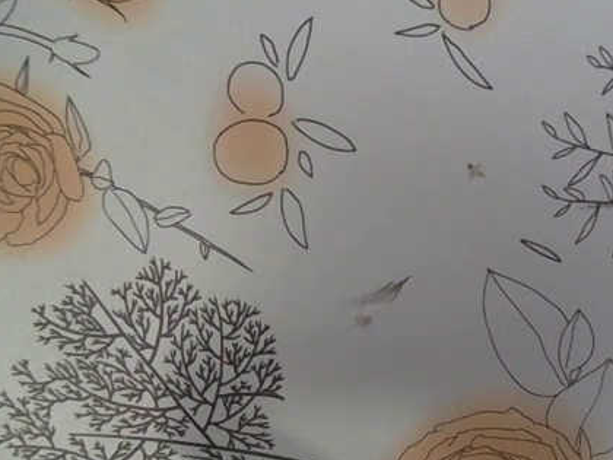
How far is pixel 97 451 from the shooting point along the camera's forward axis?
11.7cm

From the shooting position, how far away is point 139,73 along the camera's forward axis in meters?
0.11

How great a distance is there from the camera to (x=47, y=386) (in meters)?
0.12

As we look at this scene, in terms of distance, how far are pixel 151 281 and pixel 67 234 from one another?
1.6cm

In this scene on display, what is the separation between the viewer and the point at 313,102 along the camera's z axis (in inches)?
4.20

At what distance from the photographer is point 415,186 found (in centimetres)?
10.6

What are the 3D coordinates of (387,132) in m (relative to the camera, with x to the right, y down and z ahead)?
(0.014, -0.016, 0.106)

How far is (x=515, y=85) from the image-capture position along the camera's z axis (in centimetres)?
10.3

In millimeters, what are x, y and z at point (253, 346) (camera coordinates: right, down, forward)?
(-9, 21, 112)

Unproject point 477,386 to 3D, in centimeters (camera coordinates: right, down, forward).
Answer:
(3.1, 2.8, 10.8)

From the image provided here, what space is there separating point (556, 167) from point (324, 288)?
0.147ft

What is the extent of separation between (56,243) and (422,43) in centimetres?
7.1

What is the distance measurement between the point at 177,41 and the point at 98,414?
0.219ft

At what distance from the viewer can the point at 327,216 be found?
0.11m

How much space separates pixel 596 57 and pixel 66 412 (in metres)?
0.11

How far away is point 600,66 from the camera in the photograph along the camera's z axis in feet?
0.33

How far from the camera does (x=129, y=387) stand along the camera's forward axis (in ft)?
0.38
